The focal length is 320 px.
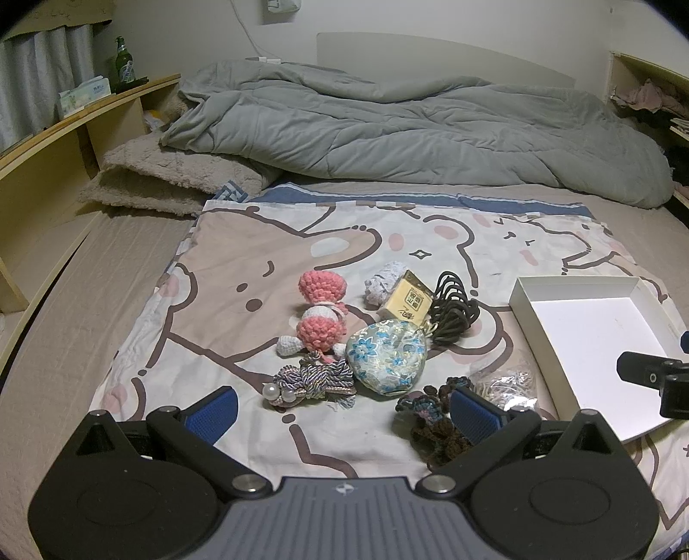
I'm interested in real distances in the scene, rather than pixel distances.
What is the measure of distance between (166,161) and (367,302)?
0.57 metres

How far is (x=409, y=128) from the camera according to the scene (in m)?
0.78

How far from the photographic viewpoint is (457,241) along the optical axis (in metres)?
0.55

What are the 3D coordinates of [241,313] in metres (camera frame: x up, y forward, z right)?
(0.002, 0.442, -0.144)

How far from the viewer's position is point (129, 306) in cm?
46.4

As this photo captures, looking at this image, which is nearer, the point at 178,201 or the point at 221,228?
the point at 221,228

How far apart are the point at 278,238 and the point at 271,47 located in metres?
0.95

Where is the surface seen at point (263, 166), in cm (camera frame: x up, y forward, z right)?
(36.9, 72.8, -20.0)

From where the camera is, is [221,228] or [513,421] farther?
[221,228]

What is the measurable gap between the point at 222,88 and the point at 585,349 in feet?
3.47

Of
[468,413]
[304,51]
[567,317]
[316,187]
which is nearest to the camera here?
[468,413]

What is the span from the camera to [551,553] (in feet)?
0.11

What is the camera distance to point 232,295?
0.47 meters

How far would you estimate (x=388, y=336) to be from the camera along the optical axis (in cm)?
36.7

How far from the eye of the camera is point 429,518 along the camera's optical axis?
0.05m

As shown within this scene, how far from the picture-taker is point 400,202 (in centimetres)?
63.7

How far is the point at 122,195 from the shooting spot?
0.63 meters

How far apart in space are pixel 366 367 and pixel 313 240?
0.30 m

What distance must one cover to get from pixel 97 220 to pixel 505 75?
5.021 ft

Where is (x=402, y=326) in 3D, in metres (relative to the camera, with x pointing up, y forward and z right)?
(-0.014, 0.373, 0.070)

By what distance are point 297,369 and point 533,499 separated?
325 millimetres

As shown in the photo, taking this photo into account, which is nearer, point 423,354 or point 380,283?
point 423,354

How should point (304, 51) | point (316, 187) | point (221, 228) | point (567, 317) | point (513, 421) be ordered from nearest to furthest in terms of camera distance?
point (513, 421) → point (567, 317) → point (221, 228) → point (316, 187) → point (304, 51)
